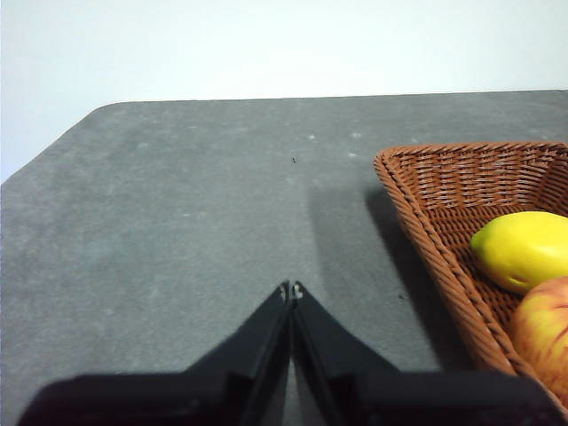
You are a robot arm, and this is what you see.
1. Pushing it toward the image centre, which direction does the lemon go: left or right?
left
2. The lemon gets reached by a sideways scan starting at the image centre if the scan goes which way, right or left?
right
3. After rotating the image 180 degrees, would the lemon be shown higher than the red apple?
no
